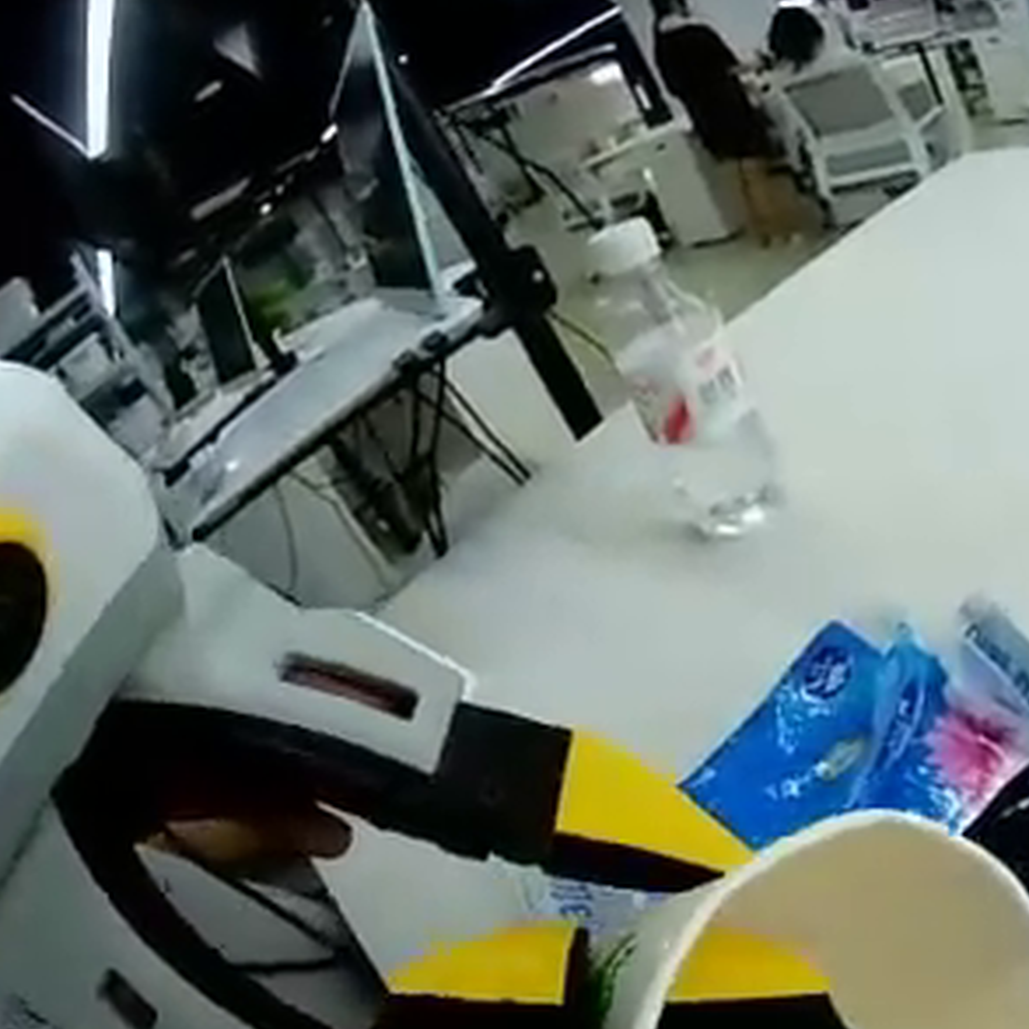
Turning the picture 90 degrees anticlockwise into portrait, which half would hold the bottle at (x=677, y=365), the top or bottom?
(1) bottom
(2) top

(2)

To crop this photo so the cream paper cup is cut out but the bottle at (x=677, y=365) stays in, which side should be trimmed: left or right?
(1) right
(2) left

(1)

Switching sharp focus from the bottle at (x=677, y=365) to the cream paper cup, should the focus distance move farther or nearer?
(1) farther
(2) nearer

(2)

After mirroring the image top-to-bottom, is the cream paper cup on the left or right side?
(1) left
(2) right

(2)

